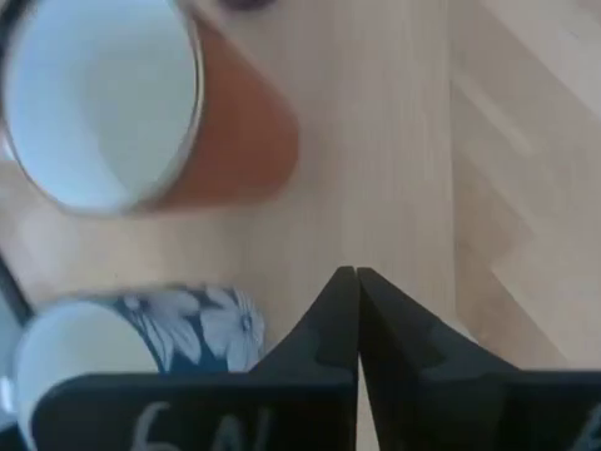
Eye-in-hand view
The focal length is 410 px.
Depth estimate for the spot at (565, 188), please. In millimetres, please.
316 mm

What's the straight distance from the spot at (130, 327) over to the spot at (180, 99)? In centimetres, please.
9.1 cm

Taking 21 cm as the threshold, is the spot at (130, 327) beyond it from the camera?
no

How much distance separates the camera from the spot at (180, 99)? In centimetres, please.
13.7 cm

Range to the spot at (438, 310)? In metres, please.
0.218 m

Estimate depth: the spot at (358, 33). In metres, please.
0.236 m

